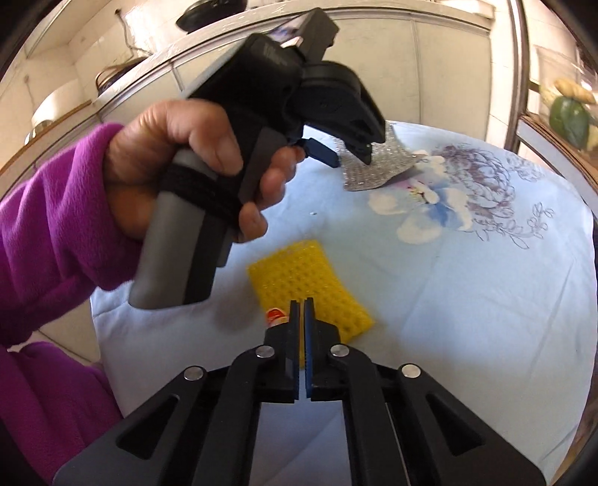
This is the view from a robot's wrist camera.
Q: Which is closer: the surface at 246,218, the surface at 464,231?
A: surface at 246,218
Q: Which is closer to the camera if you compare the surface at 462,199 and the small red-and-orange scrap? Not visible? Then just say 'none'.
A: small red-and-orange scrap
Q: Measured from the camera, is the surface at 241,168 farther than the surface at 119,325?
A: Nope
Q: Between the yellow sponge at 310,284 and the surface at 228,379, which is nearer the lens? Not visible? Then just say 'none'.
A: surface at 228,379
